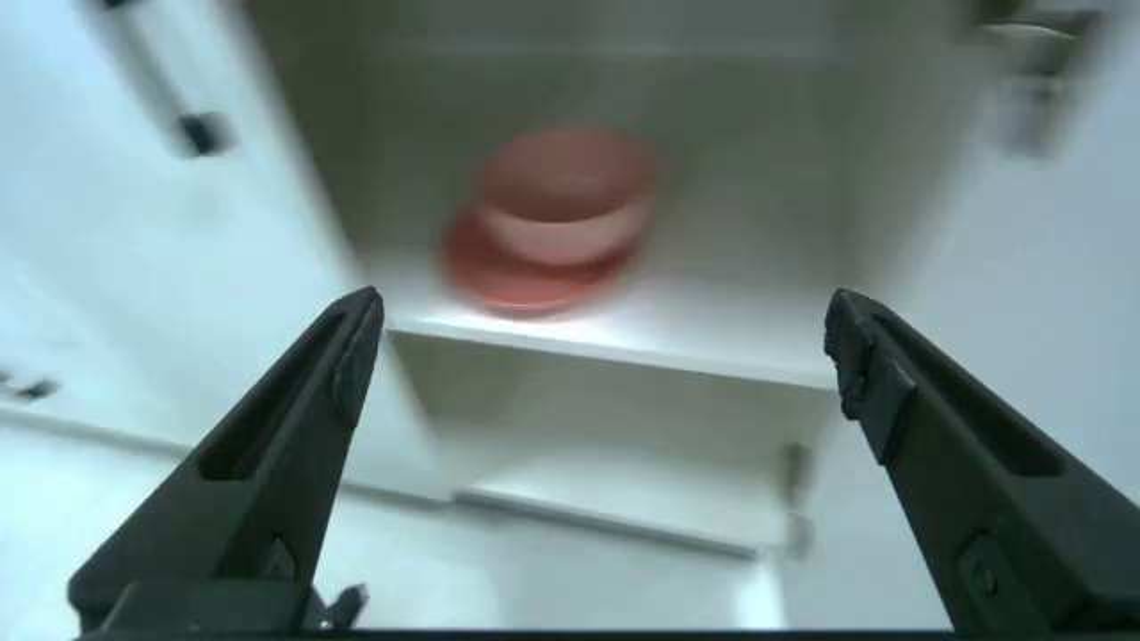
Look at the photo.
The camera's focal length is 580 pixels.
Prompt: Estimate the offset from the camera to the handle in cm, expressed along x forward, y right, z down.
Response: (31.9, -20.8, -11.1)

